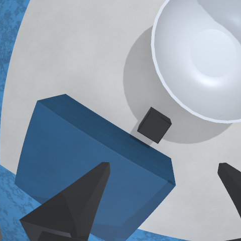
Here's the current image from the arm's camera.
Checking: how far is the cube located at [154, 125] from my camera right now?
20.3 cm
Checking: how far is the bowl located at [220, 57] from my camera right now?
19.2 cm
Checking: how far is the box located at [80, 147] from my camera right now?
18.2 cm
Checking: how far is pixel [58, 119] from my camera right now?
17.9 cm
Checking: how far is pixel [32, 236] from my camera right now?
6.2 cm
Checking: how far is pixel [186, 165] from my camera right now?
23.8 cm
